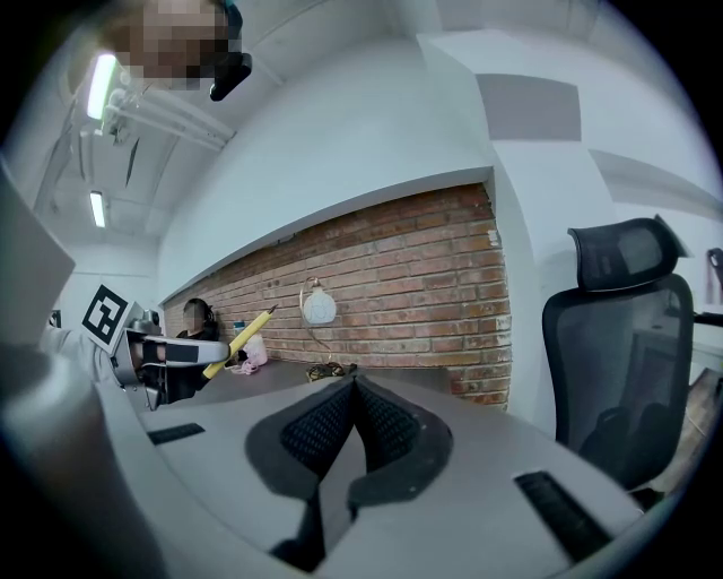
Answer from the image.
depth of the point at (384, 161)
~53.2 centimeters
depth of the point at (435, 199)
~59.2 centimeters
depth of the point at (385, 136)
~52.9 centimeters
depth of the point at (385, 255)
~67.1 centimeters
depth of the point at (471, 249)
~54.5 centimeters
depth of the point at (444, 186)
~52.2 centimeters
